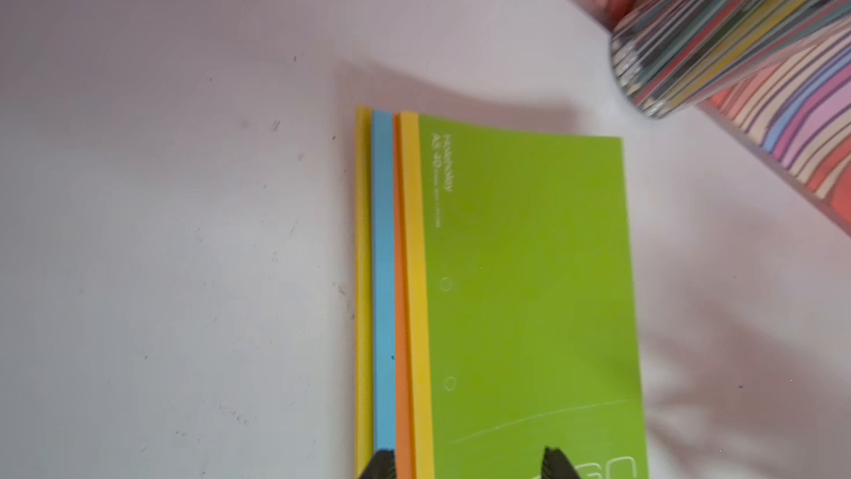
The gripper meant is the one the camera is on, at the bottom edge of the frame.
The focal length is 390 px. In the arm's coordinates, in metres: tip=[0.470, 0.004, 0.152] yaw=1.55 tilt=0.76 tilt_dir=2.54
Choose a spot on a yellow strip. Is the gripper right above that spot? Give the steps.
Yellow strip: pixel (411, 131)
Where the gripper would land: (365, 395)
Offset right in the image: about 0.016 m
Offset up in the image: about 0.122 m
Image right, in the arm's axes = (cos(yaw), sin(yaw)) = (cos(1.55), sin(1.55)) = (0.021, 1.000)
Image up, in the arm's axes = (-sin(yaw), cos(yaw)) = (-1.000, 0.021)
Move = offset right * image right + offset up * image up = 0.016 * (0.021, 1.000) + 0.122 * (-1.000, 0.021) = (-0.122, 0.019) m
Goal = tip + move = (0.470, 0.004) + (-0.122, 0.019) = (0.348, 0.023) m
Distance to move = sqrt((-0.122)^2 + 0.019^2) = 0.123 m
Lined up (within 0.02 m)? 0.123 >= 0.02, so no
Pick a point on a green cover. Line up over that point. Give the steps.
Green cover: pixel (534, 377)
Where the gripper would land: (365, 395)
Offset right in the image: about 0.094 m
Offset up in the image: about 0.003 m
Image right, in the arm's axes = (cos(yaw), sin(yaw)) = (cos(1.55), sin(1.55)) = (0.021, 1.000)
Image up, in the arm's axes = (-sin(yaw), cos(yaw)) = (-1.000, 0.021)
Move = offset right * image right + offset up * image up = 0.094 * (0.021, 1.000) + 0.003 * (-1.000, 0.021) = (-0.001, 0.094) m
Goal = tip + move = (0.470, 0.004) + (-0.001, 0.094) = (0.469, 0.098) m
Distance to move = sqrt((-0.001)^2 + 0.094^2) = 0.094 m
Lined up to begin with (within 0.02 m)? 0.094 >= 0.02, so no
